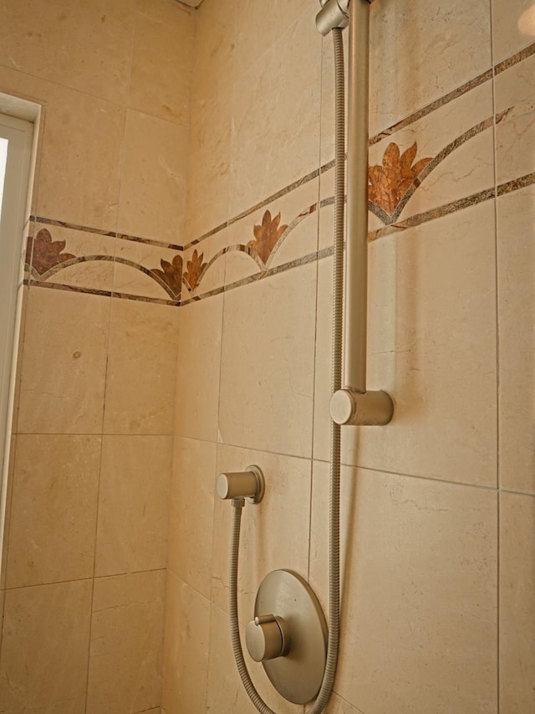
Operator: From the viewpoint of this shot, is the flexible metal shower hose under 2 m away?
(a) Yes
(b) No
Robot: a
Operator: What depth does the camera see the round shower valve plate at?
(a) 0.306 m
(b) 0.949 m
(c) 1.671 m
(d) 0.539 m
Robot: b
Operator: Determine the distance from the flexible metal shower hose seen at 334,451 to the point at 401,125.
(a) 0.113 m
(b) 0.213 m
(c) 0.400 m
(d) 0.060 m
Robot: c
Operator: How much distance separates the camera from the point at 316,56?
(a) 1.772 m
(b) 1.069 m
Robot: b
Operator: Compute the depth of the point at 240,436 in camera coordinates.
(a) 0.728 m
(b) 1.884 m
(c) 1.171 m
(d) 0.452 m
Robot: c
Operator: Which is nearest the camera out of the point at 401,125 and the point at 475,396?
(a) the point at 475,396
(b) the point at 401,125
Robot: a
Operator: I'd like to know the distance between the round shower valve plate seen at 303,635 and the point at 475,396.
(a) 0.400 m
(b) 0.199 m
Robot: a
